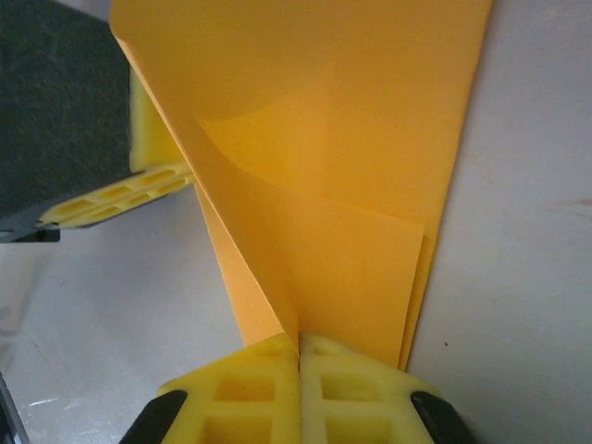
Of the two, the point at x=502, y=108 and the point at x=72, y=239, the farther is the point at x=72, y=239.
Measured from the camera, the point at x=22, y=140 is 8.6 cm away.
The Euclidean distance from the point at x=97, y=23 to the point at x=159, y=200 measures 7.5 cm.
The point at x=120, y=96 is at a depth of 9.2 cm.
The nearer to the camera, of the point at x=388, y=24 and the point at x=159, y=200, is the point at x=388, y=24.
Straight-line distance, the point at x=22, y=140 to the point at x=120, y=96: 2.5 cm.
